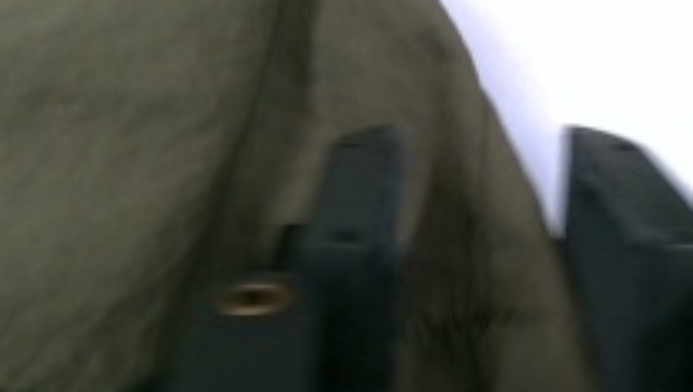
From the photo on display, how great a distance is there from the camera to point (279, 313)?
0.07 m

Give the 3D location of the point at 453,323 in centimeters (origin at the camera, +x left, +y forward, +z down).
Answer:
(-1.6, 10.4, 1.8)

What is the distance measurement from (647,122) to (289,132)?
0.218ft

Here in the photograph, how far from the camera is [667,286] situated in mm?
74

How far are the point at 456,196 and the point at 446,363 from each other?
0.083 ft

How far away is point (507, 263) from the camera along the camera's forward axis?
0.341 ft

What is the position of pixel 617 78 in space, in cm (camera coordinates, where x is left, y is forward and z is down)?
(-5.2, 13.5, -2.3)

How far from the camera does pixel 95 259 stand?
10.6 cm

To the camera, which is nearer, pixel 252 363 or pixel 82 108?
pixel 252 363

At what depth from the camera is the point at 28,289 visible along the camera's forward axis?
0.345 feet

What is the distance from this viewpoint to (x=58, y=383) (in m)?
0.10

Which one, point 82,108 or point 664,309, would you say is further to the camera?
point 82,108

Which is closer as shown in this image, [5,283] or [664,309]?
[664,309]

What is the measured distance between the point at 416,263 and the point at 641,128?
5.5 centimetres

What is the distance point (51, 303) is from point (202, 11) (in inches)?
2.01

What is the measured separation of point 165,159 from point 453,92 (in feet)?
0.15

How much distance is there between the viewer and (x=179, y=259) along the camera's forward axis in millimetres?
108

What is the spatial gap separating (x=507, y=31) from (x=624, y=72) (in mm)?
24

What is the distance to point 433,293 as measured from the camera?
10.6 centimetres

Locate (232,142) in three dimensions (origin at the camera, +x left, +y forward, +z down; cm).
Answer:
(1.8, 11.7, -0.9)

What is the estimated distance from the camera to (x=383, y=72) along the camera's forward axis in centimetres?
12.1
